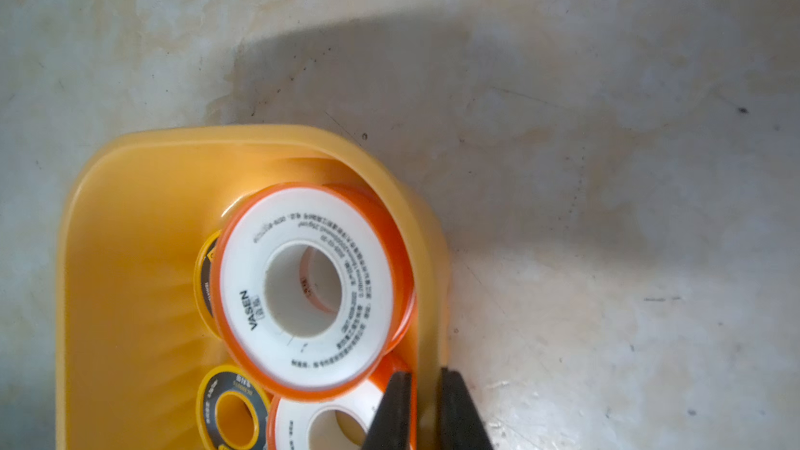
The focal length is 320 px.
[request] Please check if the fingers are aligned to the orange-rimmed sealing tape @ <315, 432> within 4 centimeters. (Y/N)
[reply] N.
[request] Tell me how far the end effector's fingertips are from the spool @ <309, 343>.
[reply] About 1.6 inches.
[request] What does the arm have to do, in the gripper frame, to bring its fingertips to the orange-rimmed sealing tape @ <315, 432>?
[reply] 1.7 inches to the left; 2.4 inches down; 0.9 inches forward.
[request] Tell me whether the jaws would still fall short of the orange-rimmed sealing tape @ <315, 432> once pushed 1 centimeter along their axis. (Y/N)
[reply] Y.
